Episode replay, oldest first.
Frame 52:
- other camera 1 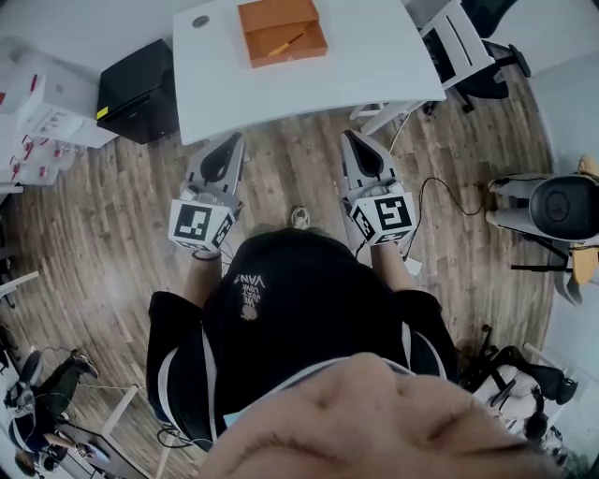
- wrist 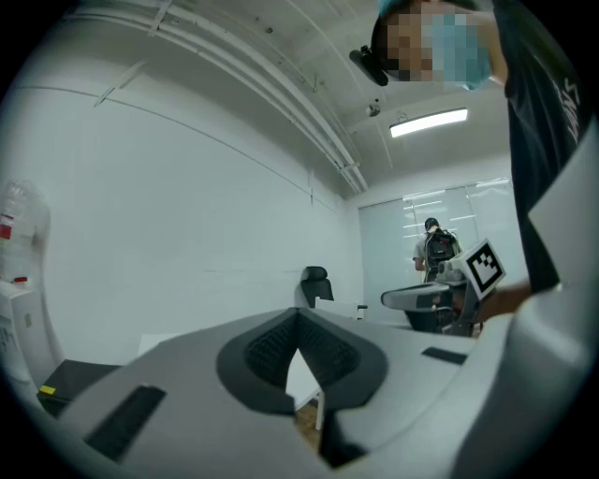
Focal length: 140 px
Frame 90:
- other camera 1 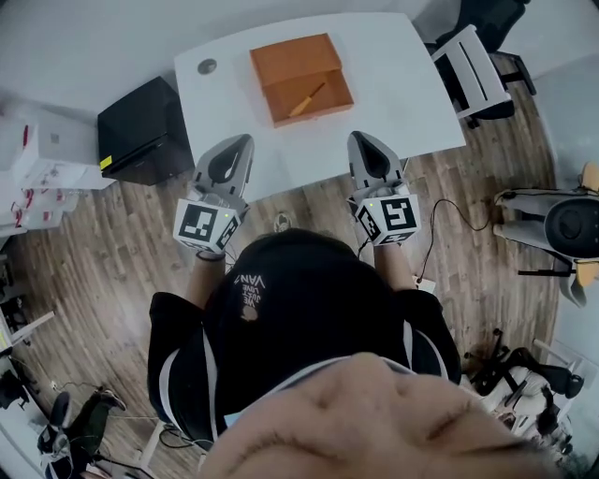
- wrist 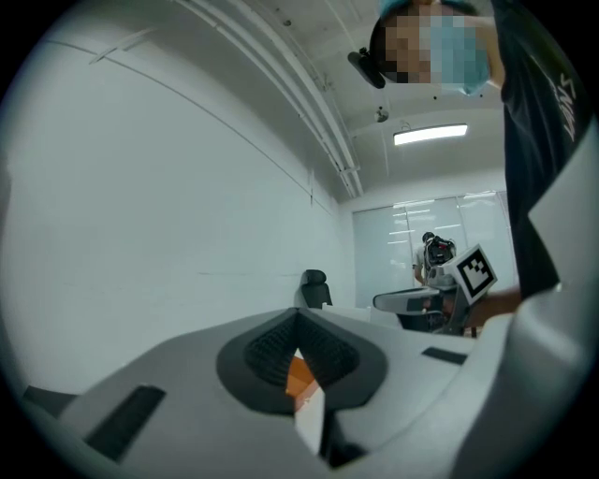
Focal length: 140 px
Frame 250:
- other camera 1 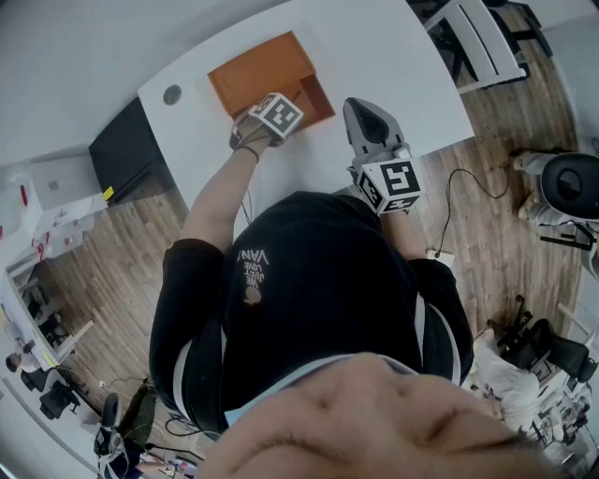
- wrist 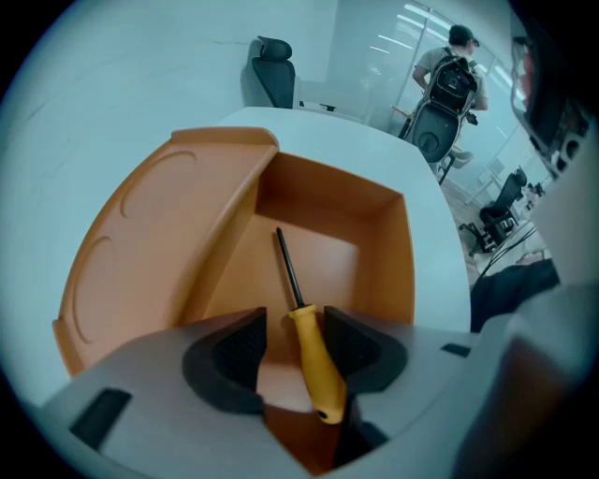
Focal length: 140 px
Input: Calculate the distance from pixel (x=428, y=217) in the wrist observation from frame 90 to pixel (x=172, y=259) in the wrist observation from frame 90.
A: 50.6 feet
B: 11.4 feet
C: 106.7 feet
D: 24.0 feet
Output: B
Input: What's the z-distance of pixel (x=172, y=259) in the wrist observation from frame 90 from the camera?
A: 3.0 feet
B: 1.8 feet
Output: B
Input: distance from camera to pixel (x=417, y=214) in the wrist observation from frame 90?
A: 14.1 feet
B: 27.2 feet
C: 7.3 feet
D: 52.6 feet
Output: C
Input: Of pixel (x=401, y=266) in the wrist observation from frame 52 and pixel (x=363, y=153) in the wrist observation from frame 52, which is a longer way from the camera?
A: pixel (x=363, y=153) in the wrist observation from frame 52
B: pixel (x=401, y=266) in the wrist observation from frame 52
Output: A
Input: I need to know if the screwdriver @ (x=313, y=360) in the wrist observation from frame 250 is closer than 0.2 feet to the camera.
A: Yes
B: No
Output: B
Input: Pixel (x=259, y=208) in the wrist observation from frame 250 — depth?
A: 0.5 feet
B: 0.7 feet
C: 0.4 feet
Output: A
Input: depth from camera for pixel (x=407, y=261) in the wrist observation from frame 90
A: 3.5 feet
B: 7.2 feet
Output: B
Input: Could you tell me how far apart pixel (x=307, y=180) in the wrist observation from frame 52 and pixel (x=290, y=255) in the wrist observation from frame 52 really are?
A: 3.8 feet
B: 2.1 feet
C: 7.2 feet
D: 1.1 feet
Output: A
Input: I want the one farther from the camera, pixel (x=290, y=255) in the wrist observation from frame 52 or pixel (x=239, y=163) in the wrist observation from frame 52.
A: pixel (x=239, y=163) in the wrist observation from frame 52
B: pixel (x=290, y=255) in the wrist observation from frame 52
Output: B
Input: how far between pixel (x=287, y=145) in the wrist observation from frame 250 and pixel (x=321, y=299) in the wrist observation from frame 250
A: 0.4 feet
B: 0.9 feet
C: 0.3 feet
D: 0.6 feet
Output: B
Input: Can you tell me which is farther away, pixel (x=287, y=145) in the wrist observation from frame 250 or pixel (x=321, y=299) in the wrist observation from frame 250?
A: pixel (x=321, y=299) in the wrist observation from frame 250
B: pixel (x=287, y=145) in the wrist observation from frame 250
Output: B
